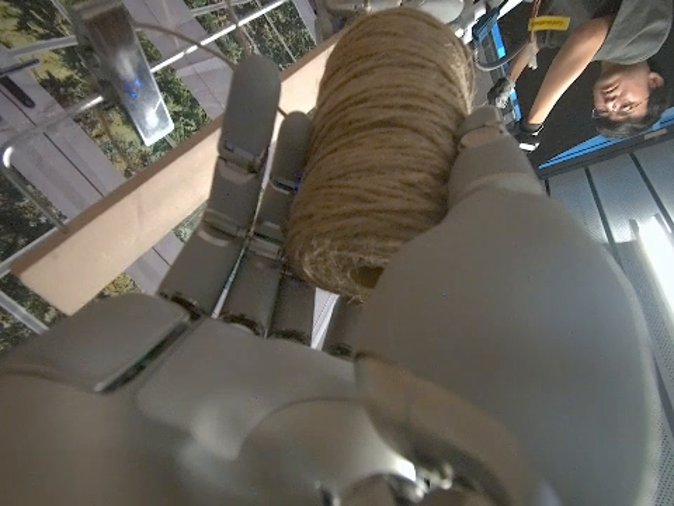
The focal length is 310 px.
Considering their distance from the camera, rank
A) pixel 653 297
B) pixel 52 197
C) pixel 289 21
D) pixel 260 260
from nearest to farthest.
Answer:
pixel 260 260, pixel 52 197, pixel 289 21, pixel 653 297

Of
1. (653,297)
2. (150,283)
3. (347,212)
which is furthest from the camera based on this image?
(653,297)

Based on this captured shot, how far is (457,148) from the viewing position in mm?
96

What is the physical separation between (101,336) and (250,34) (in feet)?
3.17

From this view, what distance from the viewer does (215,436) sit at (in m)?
0.06

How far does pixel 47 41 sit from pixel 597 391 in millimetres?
703

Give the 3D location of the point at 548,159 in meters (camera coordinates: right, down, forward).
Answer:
(1.312, -0.533, 1.987)

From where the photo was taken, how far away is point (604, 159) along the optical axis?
185.8cm

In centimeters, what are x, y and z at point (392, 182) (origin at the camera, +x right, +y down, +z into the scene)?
(1.5, -1.8, 8.8)

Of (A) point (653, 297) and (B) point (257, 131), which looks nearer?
(B) point (257, 131)

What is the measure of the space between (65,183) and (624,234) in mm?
1975

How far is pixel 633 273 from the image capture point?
1.30 metres

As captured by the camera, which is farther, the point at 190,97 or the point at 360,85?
the point at 190,97

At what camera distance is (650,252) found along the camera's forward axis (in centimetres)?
125.8

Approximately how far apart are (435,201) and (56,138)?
0.57 meters

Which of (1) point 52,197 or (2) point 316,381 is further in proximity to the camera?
(1) point 52,197

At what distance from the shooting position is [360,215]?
0.09 meters

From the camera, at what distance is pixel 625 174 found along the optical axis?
5.559 ft

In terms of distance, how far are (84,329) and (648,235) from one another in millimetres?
1828

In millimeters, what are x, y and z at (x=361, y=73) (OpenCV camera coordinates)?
(8, -53, 102)

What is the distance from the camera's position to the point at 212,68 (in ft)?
2.30

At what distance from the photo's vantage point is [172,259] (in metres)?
0.54
